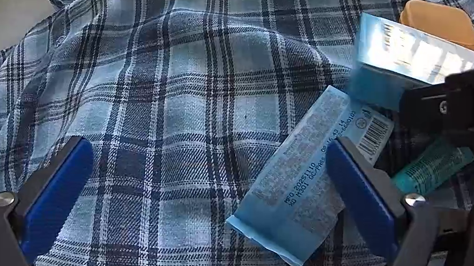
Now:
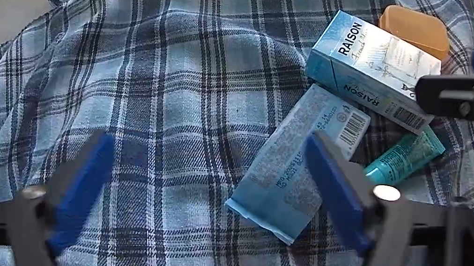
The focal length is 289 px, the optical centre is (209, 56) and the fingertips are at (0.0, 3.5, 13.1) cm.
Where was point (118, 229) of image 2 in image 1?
[108, 245]
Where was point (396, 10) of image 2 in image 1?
[418, 4]
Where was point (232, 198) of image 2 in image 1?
[235, 215]
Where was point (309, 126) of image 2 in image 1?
[324, 134]
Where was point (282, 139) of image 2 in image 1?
[292, 148]
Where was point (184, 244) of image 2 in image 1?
[180, 264]
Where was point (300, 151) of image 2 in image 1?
[314, 163]
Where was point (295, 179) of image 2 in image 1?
[306, 195]
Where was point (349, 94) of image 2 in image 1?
[371, 96]
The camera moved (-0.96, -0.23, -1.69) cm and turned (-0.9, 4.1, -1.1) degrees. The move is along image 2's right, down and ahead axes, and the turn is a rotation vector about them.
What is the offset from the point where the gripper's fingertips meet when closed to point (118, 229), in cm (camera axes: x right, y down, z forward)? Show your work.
Match in image 1: (108, 245)
Lens distortion: too large to triangulate
Depth by eye ≈ 12.0 cm
Right of the camera ≈ -4.5 cm
Down from the camera ≈ 8.7 cm
From the fingertips = (right, down, depth) - fingertips = (-4.5, 8.7, 12.0) - (0.0, 3.5, 13.1) = (-4.5, 5.2, -1.1) cm
If I closed now, would that point be between the fingertips? no
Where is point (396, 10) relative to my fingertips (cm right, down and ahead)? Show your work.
Match in image 1: (418, 4)
Lens distortion: too large to triangulate
Depth by eye ≈ 18.6 cm
Right of the camera ≈ 14.4 cm
Down from the camera ≈ -3.5 cm
From the fingertips = (right, down, depth) - fingertips = (14.4, -3.5, 18.6) - (0.0, 3.5, 13.1) = (14.4, -7.0, 5.5) cm
If I closed now, would that point be between the fingertips? no
